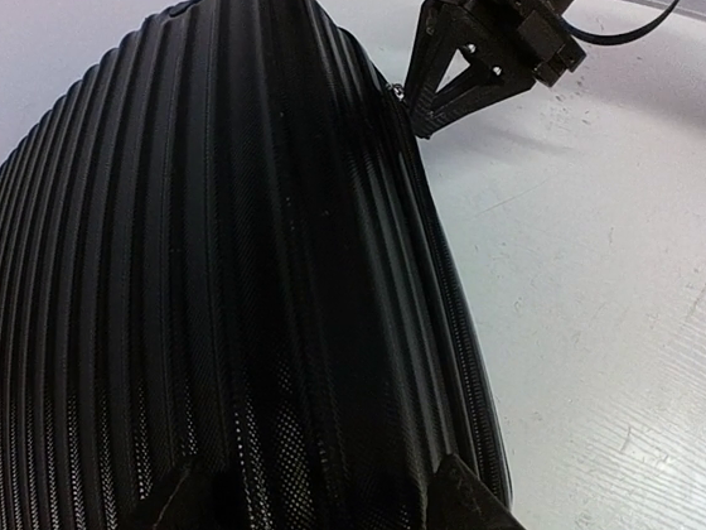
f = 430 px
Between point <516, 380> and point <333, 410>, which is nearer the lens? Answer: point <333, 410>
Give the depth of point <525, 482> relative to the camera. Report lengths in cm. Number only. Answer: 23.9
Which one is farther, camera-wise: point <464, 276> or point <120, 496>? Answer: point <464, 276>
